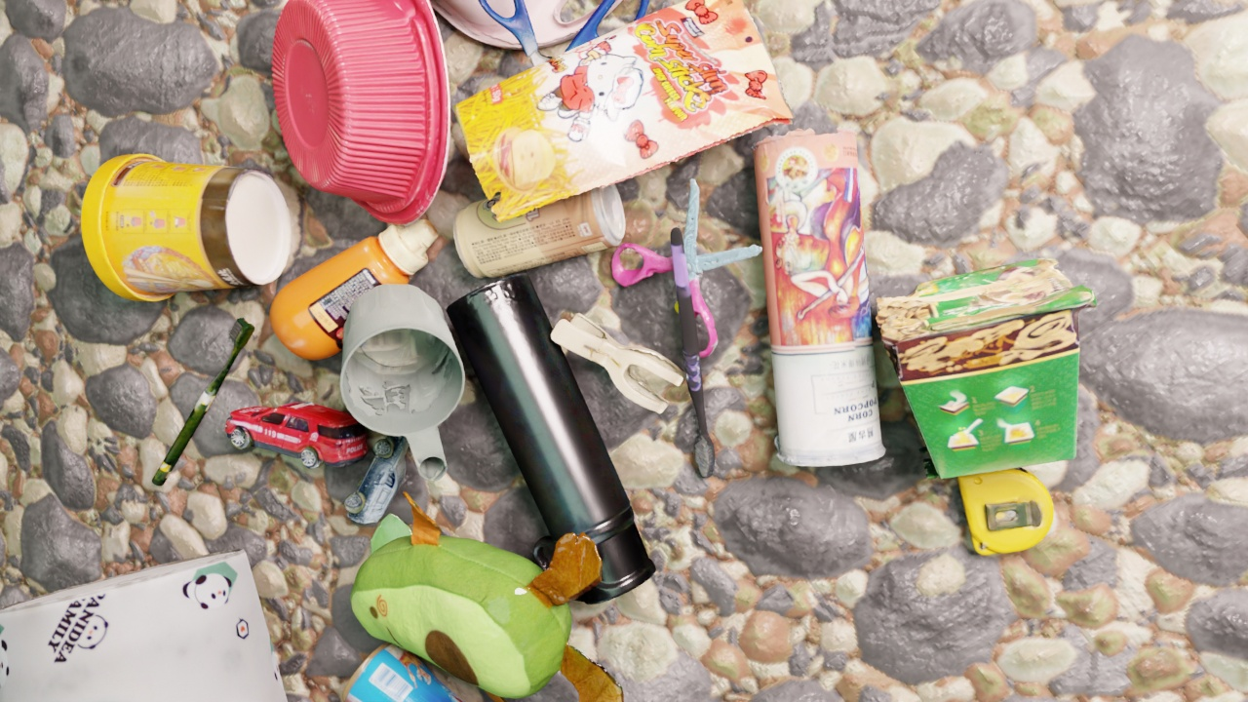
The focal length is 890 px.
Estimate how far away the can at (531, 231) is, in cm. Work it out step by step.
Endpoints: (455, 247), (623, 207)
Real size ≈ 12.7 cm
Size in the image = √((623 - 455)² + (247 - 207)²) = 173 px
Distance = focal length × real size / size in the image = 890 × 12.7 / 173 = 65.3 cm
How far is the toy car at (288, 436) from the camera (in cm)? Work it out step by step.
Endpoints: (230, 412), (370, 449)
Real size ≈ 12.1 cm
Size in the image = √((370 - 230)² + (449 - 412)²) = 145 px
Distance = focal length × real size / size in the image = 890 × 12.1 / 145 = 74.3 cm
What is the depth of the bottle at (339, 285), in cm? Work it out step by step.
Endpoints: (426, 219), (293, 354)
Real size ≈ 15.1 cm
Size in the image = √((426 - 293)² + (354 - 219)²) = 190 px
Distance = focal length × real size / size in the image = 890 × 15.1 / 190 = 70.7 cm
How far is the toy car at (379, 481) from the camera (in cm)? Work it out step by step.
Endpoints: (402, 437), (356, 523)
Real size ≈ 8.0 cm
Size in the image = √((402 - 356)² + (523 - 437)²) = 98 px
Distance = focal length × real size / size in the image = 890 × 8.0 / 98 = 72.7 cm
